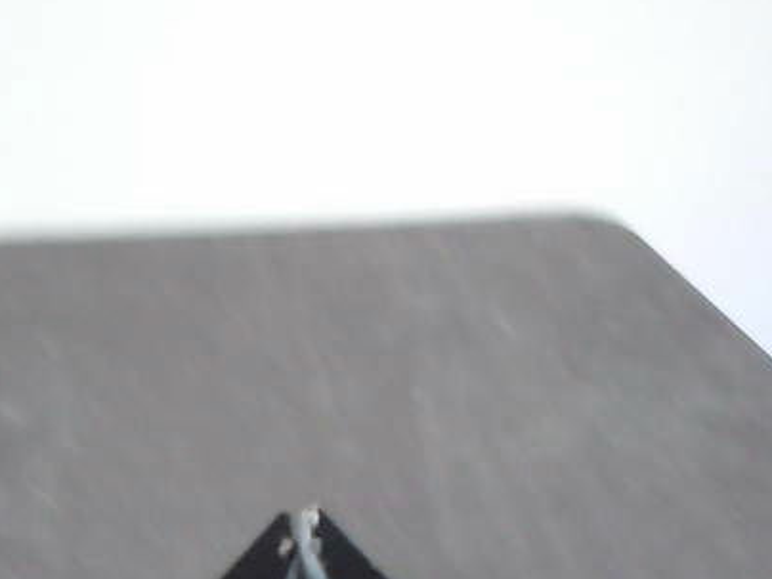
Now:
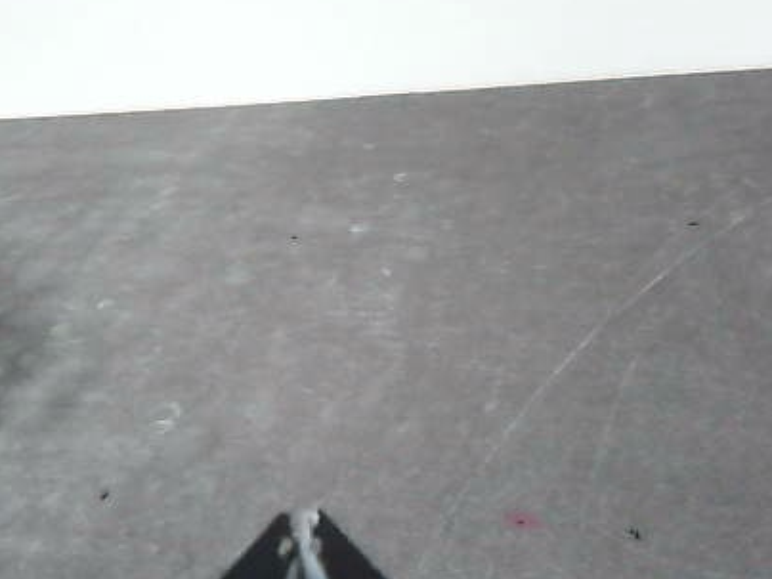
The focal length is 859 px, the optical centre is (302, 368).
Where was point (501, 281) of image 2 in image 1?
[149, 465]
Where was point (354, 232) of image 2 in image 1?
[15, 408]
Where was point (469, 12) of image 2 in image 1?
[109, 164]
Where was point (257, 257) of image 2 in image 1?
out of view
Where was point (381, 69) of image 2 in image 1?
[29, 207]
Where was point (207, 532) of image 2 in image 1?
out of view
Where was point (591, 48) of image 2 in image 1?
[217, 199]
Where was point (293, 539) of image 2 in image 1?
on the gripper
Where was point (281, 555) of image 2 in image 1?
on the gripper
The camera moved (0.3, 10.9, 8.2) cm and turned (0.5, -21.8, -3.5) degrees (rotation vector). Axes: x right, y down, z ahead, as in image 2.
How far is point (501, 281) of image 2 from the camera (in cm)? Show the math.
Same point in image 1: (149, 465)
Lens distortion: small
Corrected for the turn = (149, 465) rotated by (-0.5, 21.8, 3.5) degrees = (474, 474)
Shift in y = 474 - 281 = 193 px
Pixels from centre = 474 - 368 = 106 px
Depth = (focal length * move down - pixels from centre * move ahead) / shift = (859 * 10.9 - 106 * 8.2) / 193 = (9363.1 - 869.2) / 193 = 8493.9 / 193 = 44.0 cm
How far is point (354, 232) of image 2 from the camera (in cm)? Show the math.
Same point in image 1: (15, 408)
Lens distortion: small
Corrected for the turn = (15, 408) rotated by (-0.5, 21.8, 3.5) degrees = (350, 406)
Shift in y = 406 - 232 = 174 px
Pixels from centre = 406 - 368 = 38 px
Depth = (focal length * move down - pixels from centre * move ahead) / shift = (859 * 10.9 - 38 * 8.2) / 174 = (9363.1 - 311.6) / 174 = 9051.5 / 174 = 52.0 cm
